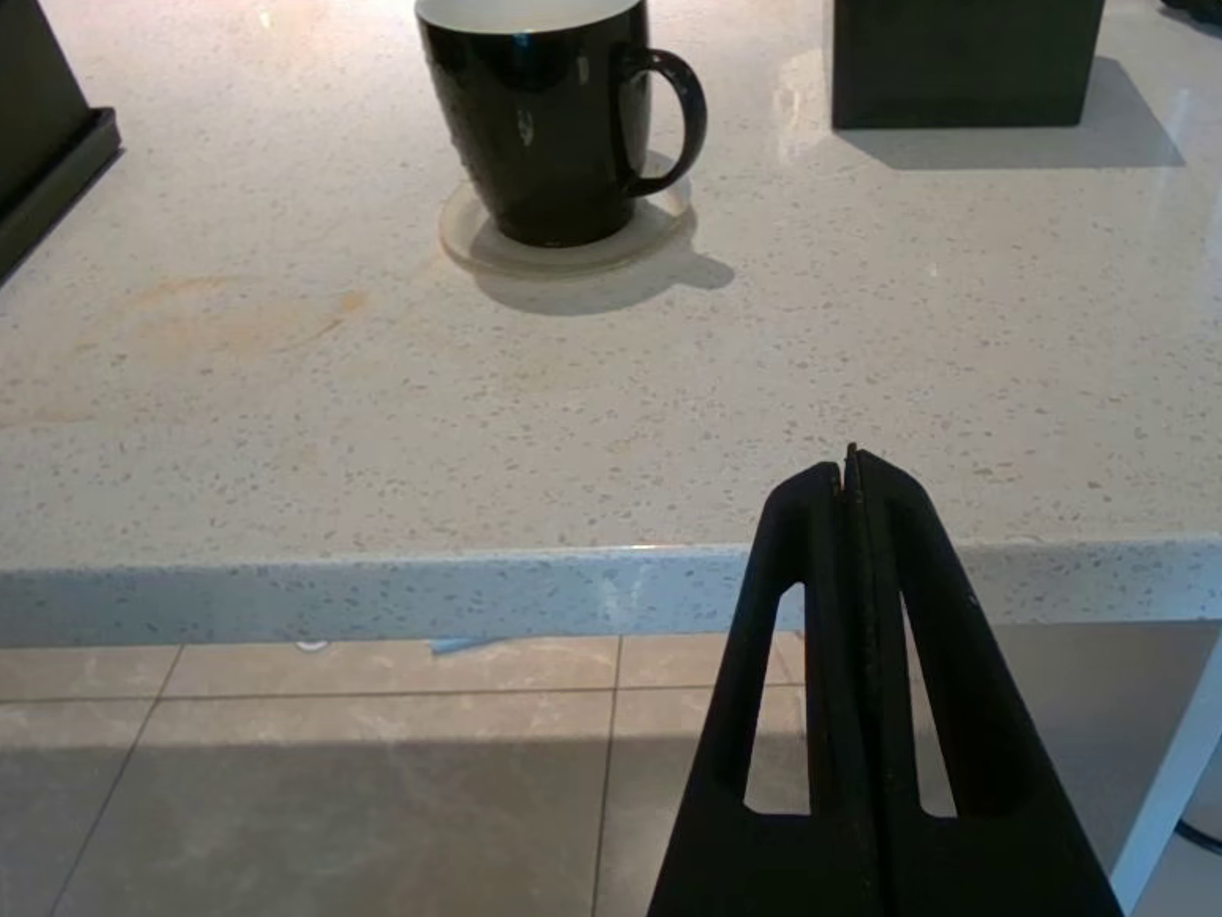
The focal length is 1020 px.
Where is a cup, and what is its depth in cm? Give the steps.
Position in the image: (543, 56)
Opposite edges: (450, 134), (674, 55)
Size in the image = sqrt((674 - 450)**2 + (134 - 55)**2) = 238 px
Actual size ~ 9.1 cm
Distance from the camera = focal length * actual size / size in the image = 1020 * 9.1 / 238 = 39.0 cm
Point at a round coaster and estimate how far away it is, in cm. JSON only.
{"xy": [479, 249], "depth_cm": 41.1}
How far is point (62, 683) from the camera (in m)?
1.30
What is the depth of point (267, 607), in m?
0.30
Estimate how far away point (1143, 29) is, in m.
0.55
